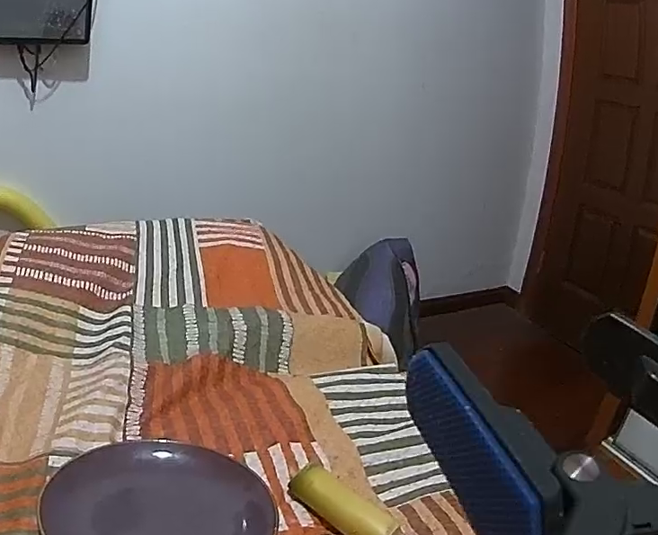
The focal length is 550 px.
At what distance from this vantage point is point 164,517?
41.4 cm

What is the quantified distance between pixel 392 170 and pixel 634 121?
3.222 feet

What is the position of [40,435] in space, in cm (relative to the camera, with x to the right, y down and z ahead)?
(-26.8, 17.4, 46.9)

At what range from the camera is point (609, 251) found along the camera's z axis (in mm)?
1977

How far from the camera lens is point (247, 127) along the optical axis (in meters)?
1.595

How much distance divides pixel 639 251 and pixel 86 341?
6.288 feet

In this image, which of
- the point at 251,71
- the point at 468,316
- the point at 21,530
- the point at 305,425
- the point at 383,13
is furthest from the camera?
the point at 468,316

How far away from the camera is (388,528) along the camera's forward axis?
41.5 cm

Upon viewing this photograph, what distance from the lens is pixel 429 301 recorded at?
2.278 metres

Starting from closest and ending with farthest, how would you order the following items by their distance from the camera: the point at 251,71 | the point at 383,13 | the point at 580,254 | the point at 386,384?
the point at 386,384 < the point at 251,71 < the point at 383,13 < the point at 580,254

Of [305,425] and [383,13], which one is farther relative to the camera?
[383,13]

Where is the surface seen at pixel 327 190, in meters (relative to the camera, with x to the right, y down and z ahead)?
(-0.003, -0.253, 1.818)

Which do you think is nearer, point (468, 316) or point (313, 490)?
point (313, 490)

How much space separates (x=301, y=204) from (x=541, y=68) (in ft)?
4.148

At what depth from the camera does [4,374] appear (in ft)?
1.752

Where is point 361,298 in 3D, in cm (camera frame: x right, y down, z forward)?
(10.5, 9.9, 174.5)

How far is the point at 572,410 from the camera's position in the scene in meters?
1.765

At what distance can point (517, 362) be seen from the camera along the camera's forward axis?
6.722ft

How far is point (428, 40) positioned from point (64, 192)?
4.316 ft

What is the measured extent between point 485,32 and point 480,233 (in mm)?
809

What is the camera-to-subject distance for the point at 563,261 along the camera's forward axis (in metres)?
2.203

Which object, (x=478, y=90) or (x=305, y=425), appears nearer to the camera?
(x=305, y=425)

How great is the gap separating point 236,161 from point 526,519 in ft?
5.278
